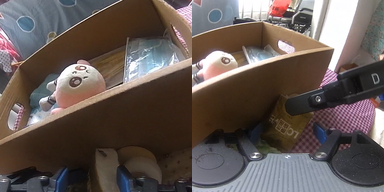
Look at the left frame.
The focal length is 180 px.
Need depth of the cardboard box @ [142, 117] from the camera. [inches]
6.0
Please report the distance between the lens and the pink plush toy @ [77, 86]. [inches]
11.1
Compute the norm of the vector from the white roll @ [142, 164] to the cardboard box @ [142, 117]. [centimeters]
5.2
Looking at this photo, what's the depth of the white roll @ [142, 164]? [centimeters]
16.5
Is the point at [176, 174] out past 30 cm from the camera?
No.
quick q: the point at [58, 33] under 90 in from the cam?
Yes.
